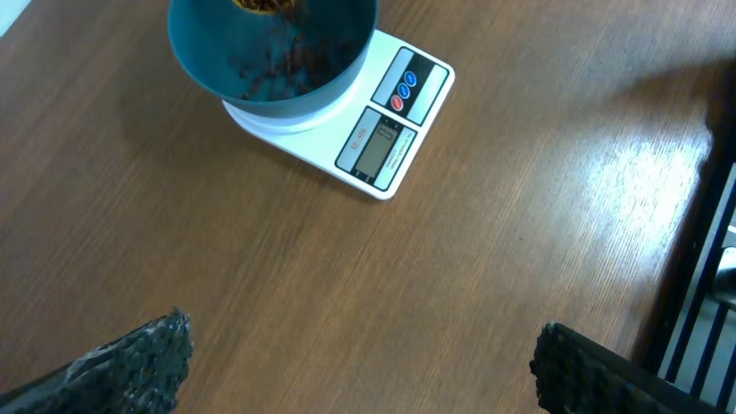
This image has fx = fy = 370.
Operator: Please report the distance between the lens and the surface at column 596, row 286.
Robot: Around 336 millimeters.
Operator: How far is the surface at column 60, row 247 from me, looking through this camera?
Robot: The depth is 367 millimeters.
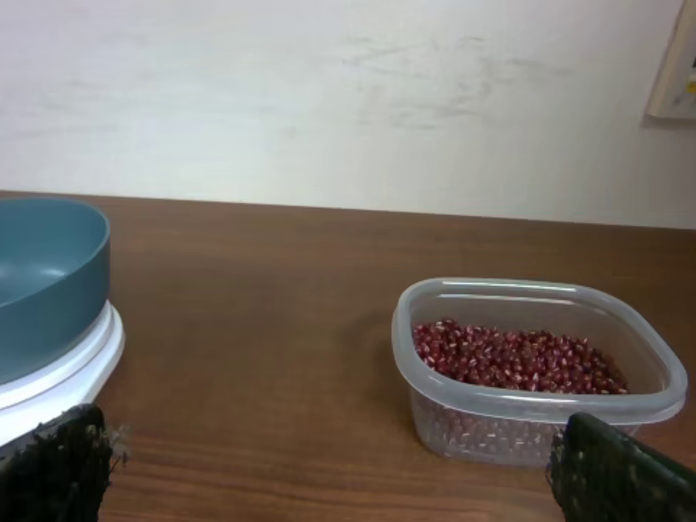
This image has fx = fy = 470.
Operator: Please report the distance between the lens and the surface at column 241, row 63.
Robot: Around 546 millimeters.
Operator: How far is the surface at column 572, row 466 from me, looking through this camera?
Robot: The depth is 92 millimeters.
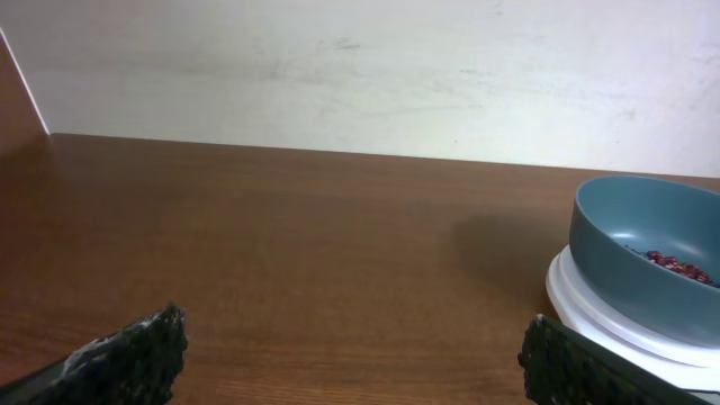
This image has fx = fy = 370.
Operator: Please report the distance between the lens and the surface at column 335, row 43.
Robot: Around 545 millimeters.
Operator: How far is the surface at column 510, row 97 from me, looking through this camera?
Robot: The depth is 570 millimeters.
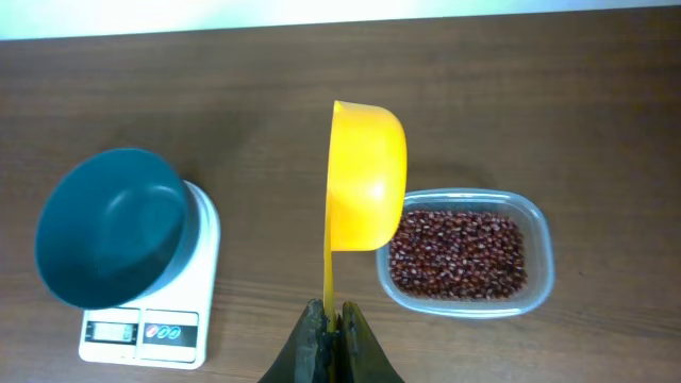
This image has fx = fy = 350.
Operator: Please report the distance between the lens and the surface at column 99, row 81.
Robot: Around 544 millimeters.
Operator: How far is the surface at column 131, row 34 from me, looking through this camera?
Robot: The depth is 567 millimeters.
